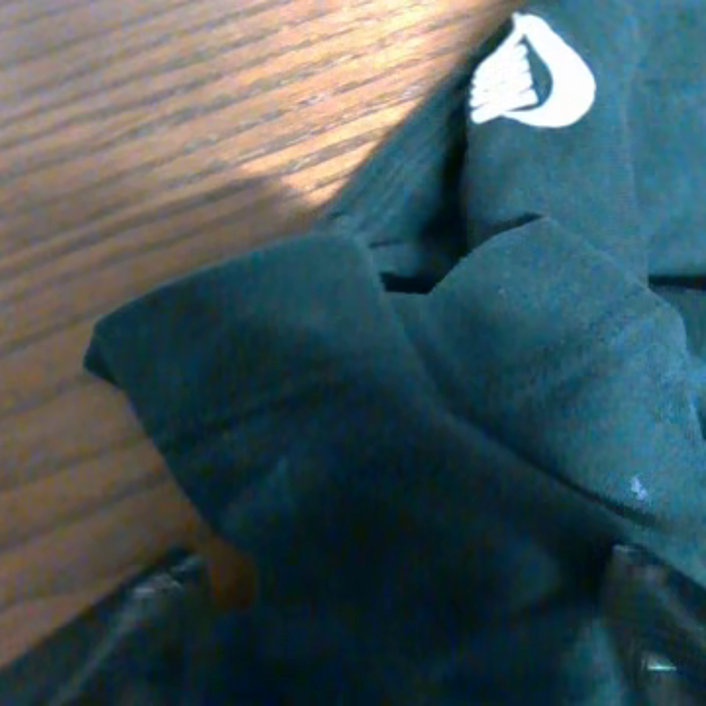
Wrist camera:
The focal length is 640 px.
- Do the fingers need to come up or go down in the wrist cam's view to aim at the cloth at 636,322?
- It's up.
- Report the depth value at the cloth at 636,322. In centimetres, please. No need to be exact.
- The cloth at 636,322 sits about 10 cm away.
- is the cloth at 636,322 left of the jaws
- no
